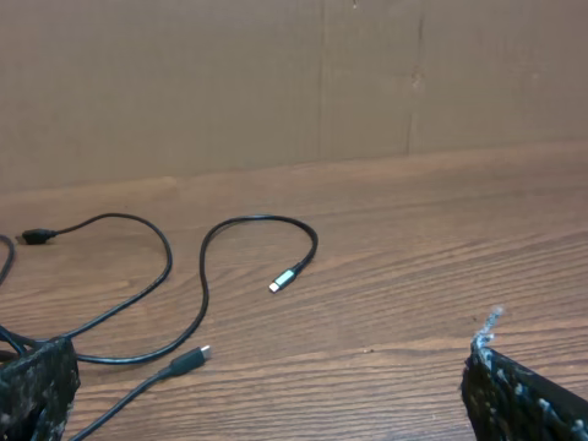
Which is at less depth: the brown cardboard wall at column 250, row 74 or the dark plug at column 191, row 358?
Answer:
The dark plug.
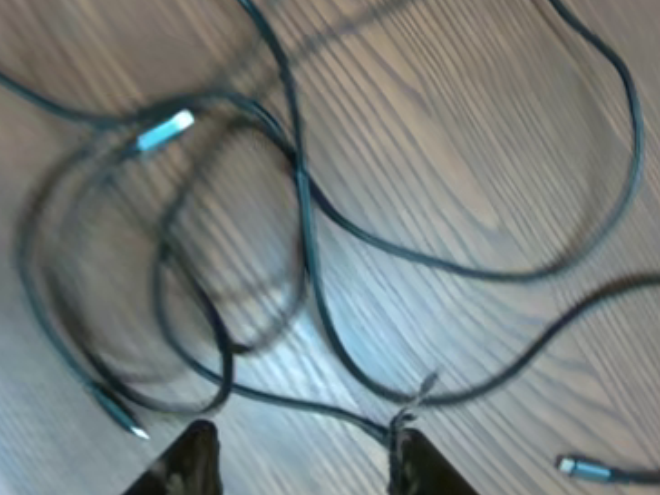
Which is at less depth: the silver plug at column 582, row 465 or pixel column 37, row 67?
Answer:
Pixel column 37, row 67.
